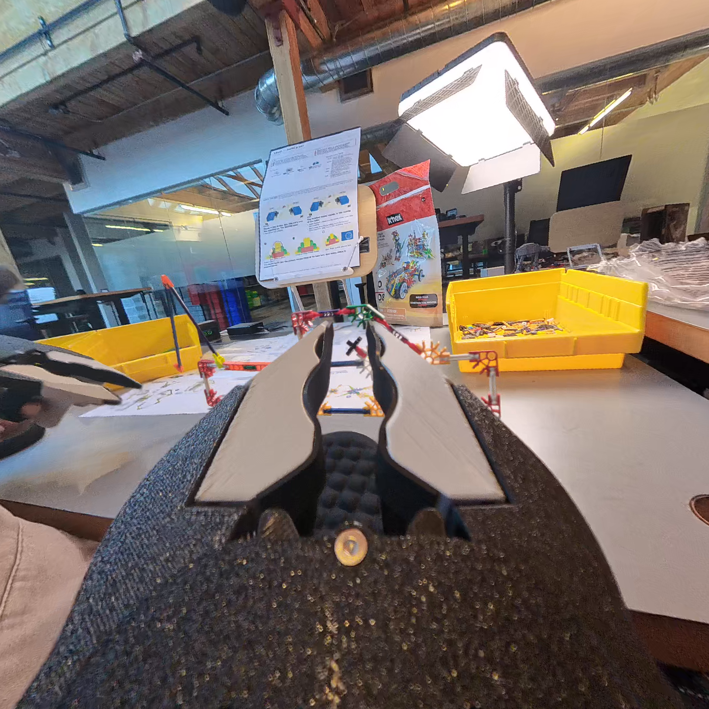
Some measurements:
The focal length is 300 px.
Query: Work out how far pixel (27,28) is from the camera's viewpoint. I need it in feet. Roughly is fine.
Result: 10 feet
Query: Which is closest to the camera between pixel (288,137) and pixel (476,261)?
Result: pixel (288,137)
Query: Give an estimate of the distance between pixel (288,137) and pixel (43,52). I need it in feet. Roughly is fine.
Result: 9 feet
Query: How far is pixel (560,79) from me, looking through this camera? I need it in feet. Roughly is fine.
Result: 10 feet
Query: Find out if pixel (128,78) is farther than 5.9 feet from the camera
Result: yes
Query: What is the depth value of pixel (579,94)? I need it in feet. Roughly is fine.
Result: 11 feet
Query: How far is pixel (43,52) from where the picture was taken? I need it in feet. Roughly is fine.
Result: 10 feet
